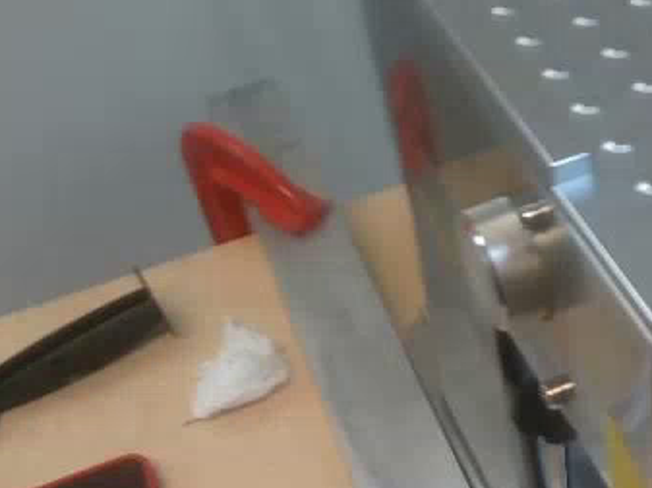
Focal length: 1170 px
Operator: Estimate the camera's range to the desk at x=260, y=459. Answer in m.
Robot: About 0.649 m
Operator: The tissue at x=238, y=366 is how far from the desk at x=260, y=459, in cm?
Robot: About 5.4 cm
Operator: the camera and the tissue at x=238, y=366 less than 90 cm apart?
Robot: Yes
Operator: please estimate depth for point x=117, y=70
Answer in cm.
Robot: About 117.7 cm
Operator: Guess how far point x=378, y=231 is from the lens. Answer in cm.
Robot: About 75.4 cm
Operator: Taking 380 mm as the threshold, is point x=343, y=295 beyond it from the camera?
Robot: Yes
